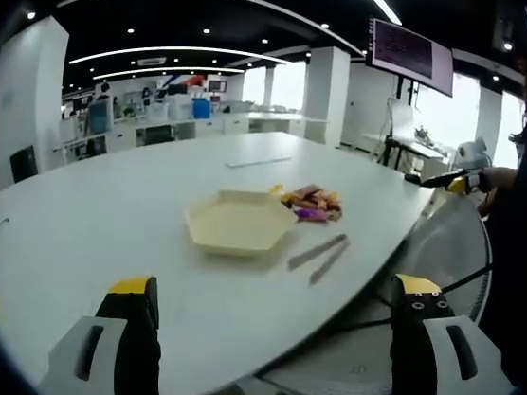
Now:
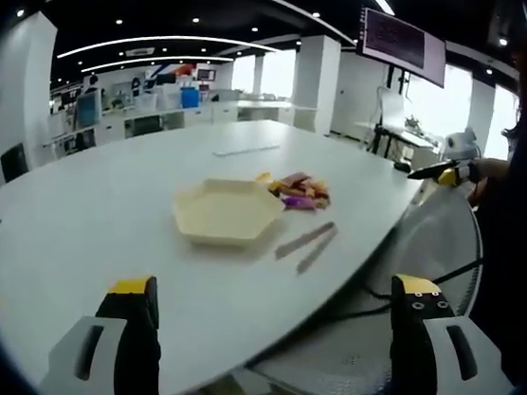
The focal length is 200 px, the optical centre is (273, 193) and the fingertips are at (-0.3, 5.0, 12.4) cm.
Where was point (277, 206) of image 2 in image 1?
[289, 218]
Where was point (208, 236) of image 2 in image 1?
[222, 246]
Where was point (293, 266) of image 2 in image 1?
[306, 277]
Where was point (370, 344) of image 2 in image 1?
[381, 352]
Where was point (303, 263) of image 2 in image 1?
[316, 274]
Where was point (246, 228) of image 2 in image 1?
[260, 239]
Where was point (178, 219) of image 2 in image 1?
[192, 229]
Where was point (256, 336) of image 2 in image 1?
[267, 345]
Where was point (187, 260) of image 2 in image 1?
[199, 269]
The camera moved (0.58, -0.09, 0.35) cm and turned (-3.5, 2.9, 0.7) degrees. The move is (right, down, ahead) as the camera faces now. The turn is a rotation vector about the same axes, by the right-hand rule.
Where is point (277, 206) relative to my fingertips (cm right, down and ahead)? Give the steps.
In image 1: (289, 218)
Lens distortion: small
With the camera's turn undone = (289, 218) rotated by (3.5, -2.9, -0.7) degrees = (279, 205)
Disparity in x = 279 - 277 = 2 px, too small to triangulate
Depth by eye: about 39.1 cm
Right of the camera: about 0.7 cm
Down from the camera: about 2.7 cm
From the fingertips = (right, down, depth) - fingertips = (0.7, 2.7, 39.1) - (-0.3, 5.0, 12.4) = (1.0, -2.3, 26.7) cm
Would the fingertips close on that exact spot? no
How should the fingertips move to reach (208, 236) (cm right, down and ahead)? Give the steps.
In image 1: (222, 246)
Lens distortion: small
With the camera's turn undone = (222, 246) rotated by (3.5, -2.9, -0.7) degrees = (212, 234)
Disparity in x = 212 - 208 = 4 px, too small to triangulate
Depth by eye: about 28.2 cm
Right of the camera: about -9.6 cm
Down from the camera: about 6.4 cm
From the fingertips = (right, down, depth) - fingertips = (-9.6, 6.4, 28.2) - (-0.3, 5.0, 12.4) = (-9.3, 1.4, 15.8) cm
Would the fingertips close on that exact spot? no
